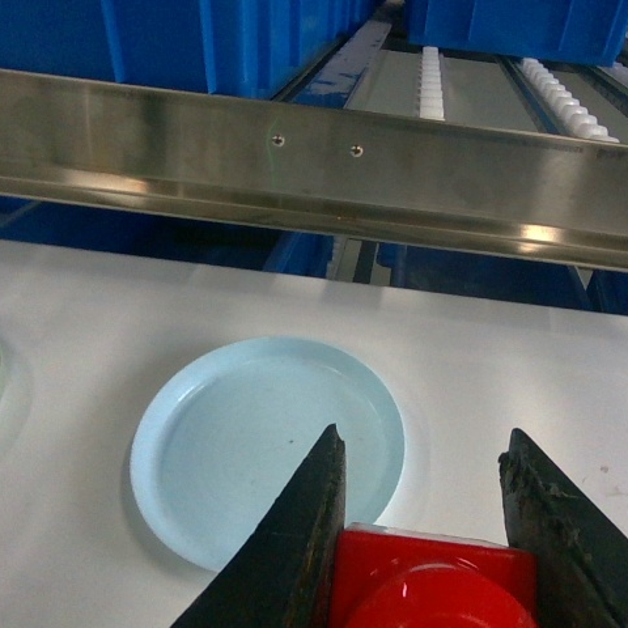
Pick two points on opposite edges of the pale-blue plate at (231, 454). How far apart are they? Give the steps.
Real size ≈ 18.2 cm
Endpoints: (132, 485), (395, 404)
Apparent size = √((395 − 132)² + (485 − 404)²) = 275 px
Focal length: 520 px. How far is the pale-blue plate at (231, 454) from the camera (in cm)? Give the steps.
Distance from the camera = focal length × real size / apparent size = 520 × 18.2 / 275 = 34.4 cm
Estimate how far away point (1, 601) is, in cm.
29.3
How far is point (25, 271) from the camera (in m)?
0.482
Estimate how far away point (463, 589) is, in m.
0.069
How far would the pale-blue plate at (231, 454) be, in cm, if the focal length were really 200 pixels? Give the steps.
Distance from the camera = focal length × real size / apparent size = 200 × 18.2 / 275 = 13.2 cm
